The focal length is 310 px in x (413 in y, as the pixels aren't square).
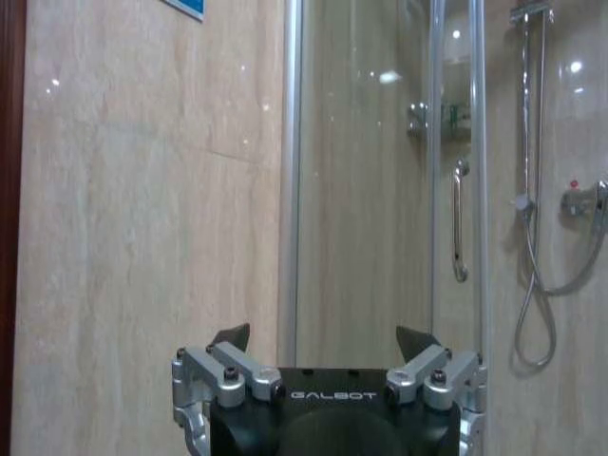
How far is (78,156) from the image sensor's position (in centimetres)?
50.4

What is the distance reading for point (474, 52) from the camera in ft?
1.62

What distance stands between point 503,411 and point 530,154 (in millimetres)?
675

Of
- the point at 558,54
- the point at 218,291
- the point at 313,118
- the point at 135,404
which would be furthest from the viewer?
the point at 558,54

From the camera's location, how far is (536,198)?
1.04 meters

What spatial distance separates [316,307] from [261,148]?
31.2cm

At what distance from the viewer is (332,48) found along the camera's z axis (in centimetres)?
72.6

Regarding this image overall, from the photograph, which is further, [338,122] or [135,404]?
[338,122]

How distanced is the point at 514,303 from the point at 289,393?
1182 millimetres

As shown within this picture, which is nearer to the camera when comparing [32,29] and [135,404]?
[32,29]

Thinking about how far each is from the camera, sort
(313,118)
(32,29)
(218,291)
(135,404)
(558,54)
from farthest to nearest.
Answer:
(558,54) > (313,118) > (218,291) > (135,404) > (32,29)

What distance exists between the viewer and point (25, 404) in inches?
18.06

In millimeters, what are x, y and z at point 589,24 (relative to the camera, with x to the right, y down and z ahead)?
(896, -496, 982)

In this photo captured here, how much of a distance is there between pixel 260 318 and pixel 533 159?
1005mm

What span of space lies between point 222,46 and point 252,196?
255mm

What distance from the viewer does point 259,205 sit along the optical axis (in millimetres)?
736

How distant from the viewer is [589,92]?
970 mm

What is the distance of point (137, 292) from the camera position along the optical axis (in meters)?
0.56

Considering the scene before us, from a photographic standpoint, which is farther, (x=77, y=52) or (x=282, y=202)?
(x=282, y=202)

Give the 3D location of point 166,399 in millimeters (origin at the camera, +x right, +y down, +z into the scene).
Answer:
(-273, 243, 591)

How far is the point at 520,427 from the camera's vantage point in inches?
40.18

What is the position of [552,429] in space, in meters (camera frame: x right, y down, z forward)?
(0.766, 0.467, 0.962)

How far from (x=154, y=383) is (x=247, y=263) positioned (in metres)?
0.26
